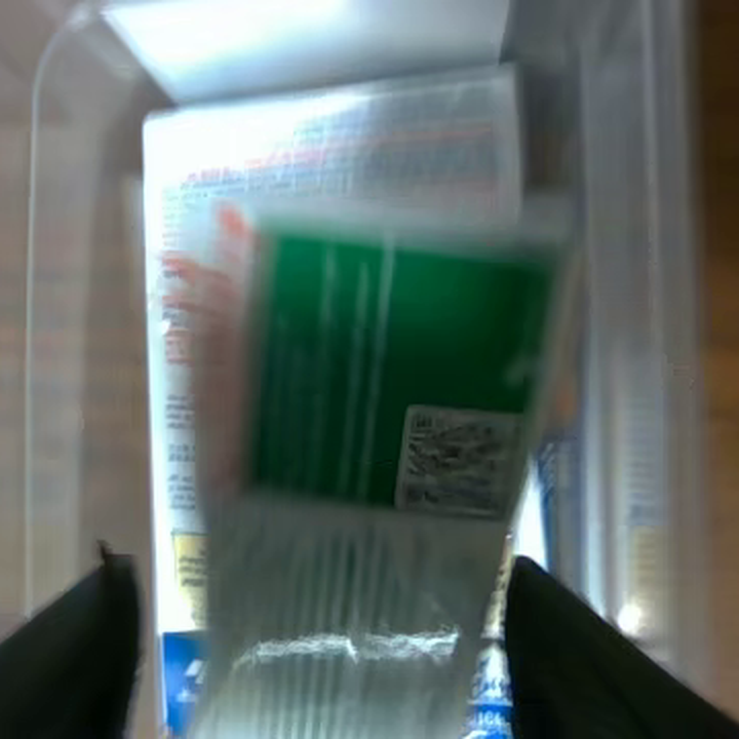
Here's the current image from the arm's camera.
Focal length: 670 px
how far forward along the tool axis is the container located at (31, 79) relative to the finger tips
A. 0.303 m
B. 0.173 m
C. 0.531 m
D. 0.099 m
B
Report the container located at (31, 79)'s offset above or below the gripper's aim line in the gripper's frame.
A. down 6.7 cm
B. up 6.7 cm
B
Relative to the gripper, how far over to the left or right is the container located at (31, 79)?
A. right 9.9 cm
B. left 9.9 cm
B
